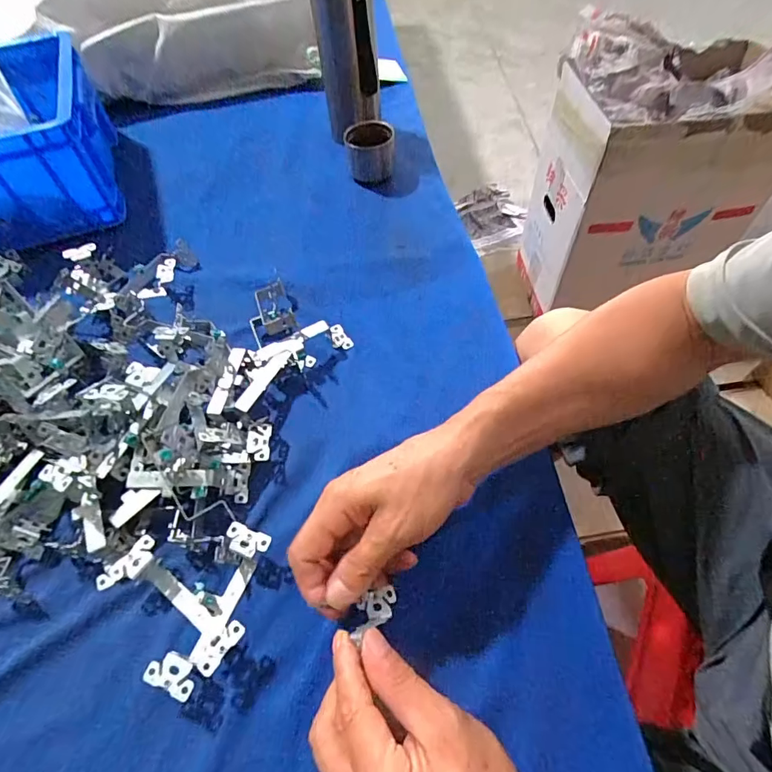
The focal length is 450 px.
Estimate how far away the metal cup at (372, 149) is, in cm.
59.4
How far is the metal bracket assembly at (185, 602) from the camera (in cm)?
32.4
